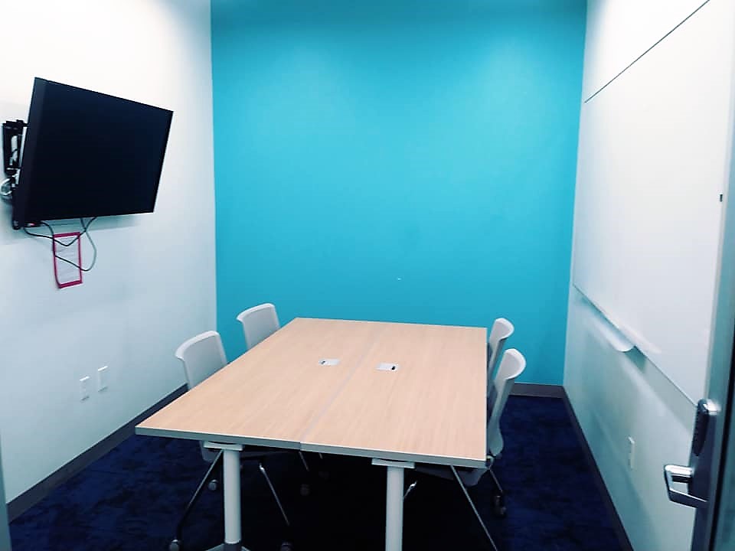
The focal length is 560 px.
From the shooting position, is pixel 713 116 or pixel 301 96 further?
pixel 301 96

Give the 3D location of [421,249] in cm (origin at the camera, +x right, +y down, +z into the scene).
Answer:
(44, -21, 455)

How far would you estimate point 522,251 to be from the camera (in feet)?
14.5

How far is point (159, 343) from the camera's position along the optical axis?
4.05 m

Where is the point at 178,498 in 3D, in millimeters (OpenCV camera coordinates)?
(-1008, 1192, 3006)

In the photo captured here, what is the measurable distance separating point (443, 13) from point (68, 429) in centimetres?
382

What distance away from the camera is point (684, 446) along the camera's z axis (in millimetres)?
1966

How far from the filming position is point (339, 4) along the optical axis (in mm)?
4398

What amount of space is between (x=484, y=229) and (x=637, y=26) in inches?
77.8

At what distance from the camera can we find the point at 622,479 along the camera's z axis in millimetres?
2744

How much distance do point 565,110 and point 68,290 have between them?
3.60 m

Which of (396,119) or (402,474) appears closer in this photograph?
(402,474)

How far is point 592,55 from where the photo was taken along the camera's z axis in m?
3.85

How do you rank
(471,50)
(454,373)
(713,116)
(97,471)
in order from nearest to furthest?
(713,116) → (454,373) → (97,471) → (471,50)

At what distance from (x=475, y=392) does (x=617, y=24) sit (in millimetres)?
2207

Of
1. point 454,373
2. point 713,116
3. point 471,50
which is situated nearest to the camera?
point 713,116

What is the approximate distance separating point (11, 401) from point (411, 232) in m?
2.92

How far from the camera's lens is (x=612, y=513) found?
2.85 metres

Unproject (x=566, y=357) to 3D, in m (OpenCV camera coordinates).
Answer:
(1.58, 0.65, 4.46)

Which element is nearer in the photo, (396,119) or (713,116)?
(713,116)

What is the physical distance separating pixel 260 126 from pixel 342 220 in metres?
1.02

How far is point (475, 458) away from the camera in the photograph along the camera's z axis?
1.85m

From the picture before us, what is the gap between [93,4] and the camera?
10.6 ft
